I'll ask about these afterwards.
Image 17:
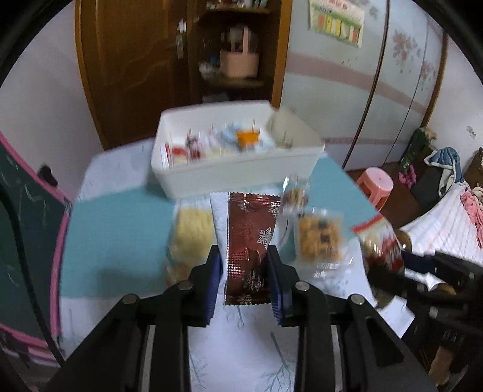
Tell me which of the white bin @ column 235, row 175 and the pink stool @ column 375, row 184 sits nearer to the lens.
the white bin

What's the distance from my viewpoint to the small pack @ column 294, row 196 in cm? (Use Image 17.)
~30.5 cm

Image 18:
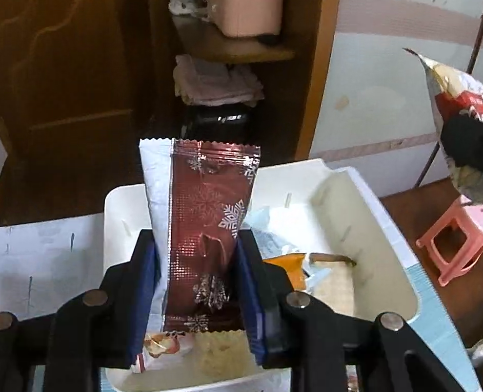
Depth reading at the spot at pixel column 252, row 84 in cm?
~106.2 cm

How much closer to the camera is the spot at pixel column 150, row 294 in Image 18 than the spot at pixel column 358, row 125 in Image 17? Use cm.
98.4 cm

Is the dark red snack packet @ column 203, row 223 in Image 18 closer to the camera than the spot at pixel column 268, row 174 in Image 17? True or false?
true

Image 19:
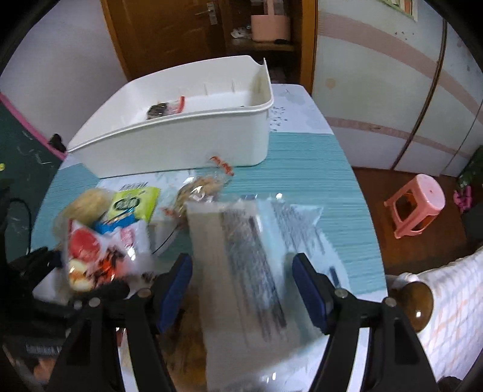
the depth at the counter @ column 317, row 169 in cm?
~21.3 cm

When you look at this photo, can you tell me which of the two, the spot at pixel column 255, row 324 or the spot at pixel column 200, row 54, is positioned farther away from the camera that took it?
the spot at pixel column 200, row 54

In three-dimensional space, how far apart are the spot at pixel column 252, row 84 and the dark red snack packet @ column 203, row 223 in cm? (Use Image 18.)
~103.3 cm

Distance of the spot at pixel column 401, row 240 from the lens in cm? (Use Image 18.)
~43.9 cm

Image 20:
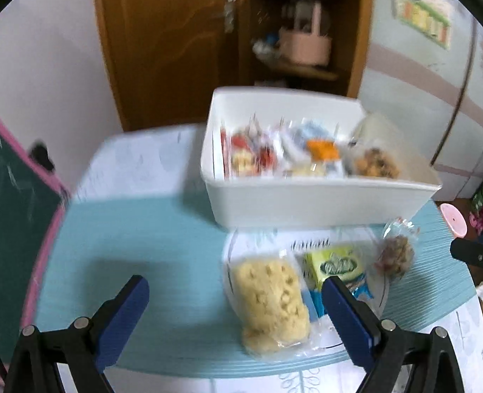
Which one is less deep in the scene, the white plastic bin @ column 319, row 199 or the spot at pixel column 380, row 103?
the white plastic bin @ column 319, row 199

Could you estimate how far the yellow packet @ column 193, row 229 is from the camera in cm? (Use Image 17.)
~24.2 cm

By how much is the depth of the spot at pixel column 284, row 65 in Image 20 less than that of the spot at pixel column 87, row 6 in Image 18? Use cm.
19.0 cm

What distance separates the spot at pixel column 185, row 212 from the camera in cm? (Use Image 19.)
~16.6 cm

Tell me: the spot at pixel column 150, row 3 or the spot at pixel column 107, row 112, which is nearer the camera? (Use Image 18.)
the spot at pixel column 150, row 3

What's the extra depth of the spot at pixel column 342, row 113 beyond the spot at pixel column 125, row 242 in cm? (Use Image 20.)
~14.0 cm

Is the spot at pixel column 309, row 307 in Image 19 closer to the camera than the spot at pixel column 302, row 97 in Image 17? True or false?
true

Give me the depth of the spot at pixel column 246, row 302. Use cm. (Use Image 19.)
~10.0 cm

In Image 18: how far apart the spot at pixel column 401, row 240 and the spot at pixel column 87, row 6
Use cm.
~125.6 cm

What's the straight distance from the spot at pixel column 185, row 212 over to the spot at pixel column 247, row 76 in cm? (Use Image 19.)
~30.7 cm

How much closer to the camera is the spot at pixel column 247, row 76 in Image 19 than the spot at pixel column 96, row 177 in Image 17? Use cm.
6.1 cm

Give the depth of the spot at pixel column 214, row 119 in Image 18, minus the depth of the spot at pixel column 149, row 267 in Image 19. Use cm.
92.4 cm

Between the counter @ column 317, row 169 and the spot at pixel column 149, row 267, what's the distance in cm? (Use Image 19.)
~21.2 cm

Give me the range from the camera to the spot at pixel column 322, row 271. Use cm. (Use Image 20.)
~19.4 cm

